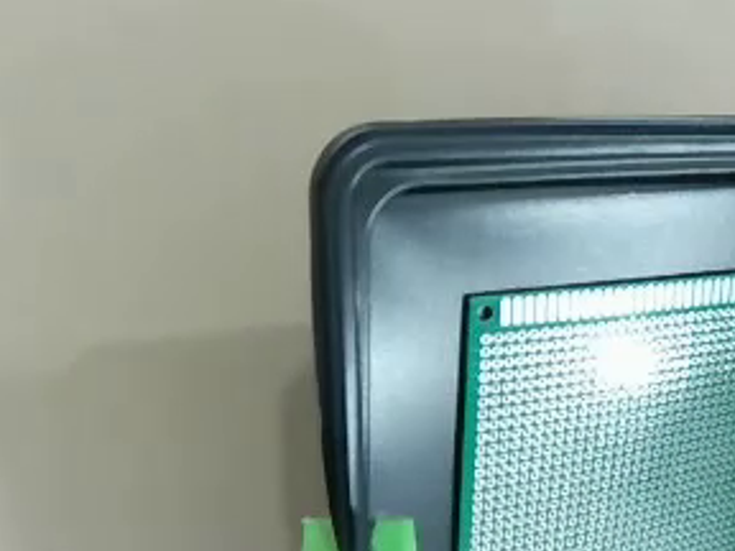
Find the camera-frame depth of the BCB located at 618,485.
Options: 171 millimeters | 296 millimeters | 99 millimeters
171 millimeters
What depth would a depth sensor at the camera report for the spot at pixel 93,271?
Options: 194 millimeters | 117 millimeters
194 millimeters
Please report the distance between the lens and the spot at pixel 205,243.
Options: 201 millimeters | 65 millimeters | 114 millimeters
201 millimeters
